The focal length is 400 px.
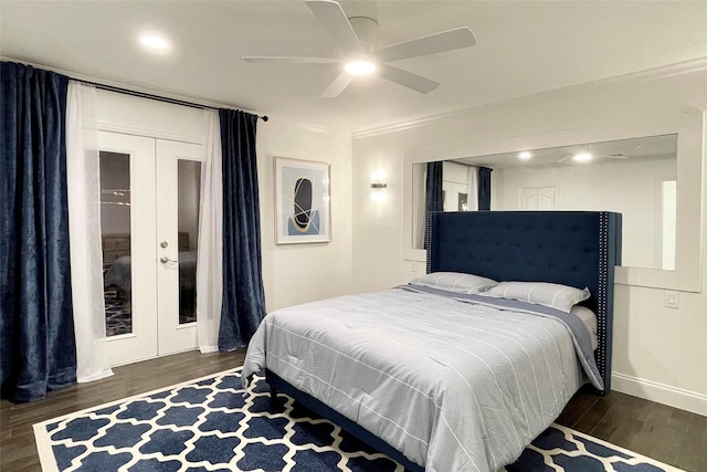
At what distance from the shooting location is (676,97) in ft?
9.75

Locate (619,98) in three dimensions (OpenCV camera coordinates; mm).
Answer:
(2151, -1109, 3234)

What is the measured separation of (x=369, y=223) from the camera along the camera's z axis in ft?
17.4

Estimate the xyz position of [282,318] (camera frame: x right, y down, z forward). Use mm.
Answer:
(-509, 592, 2854)

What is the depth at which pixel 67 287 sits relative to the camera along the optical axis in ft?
10.7

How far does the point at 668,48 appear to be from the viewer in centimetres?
268

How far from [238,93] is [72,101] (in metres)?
1.34

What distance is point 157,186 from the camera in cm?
387

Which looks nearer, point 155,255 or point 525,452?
point 525,452

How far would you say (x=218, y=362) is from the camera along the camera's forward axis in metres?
3.84

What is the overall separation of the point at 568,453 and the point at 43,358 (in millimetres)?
3776

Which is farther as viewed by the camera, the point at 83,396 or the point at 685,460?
the point at 83,396

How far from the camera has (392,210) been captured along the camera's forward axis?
5035 millimetres

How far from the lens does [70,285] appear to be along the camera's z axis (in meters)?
3.26

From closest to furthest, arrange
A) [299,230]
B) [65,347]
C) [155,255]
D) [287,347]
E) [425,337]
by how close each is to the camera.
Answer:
[425,337], [287,347], [65,347], [155,255], [299,230]

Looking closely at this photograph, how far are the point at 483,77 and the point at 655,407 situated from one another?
113 inches

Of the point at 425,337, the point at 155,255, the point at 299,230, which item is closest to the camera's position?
the point at 425,337

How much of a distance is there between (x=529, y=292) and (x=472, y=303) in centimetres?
49

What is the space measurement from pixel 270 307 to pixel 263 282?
347mm

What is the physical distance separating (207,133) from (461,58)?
2623 millimetres

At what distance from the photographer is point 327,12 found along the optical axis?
1.76 metres

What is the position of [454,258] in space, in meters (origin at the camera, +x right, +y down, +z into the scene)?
(1.10, 0.24, 4.36)

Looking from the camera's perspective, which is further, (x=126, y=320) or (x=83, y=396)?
(x=126, y=320)
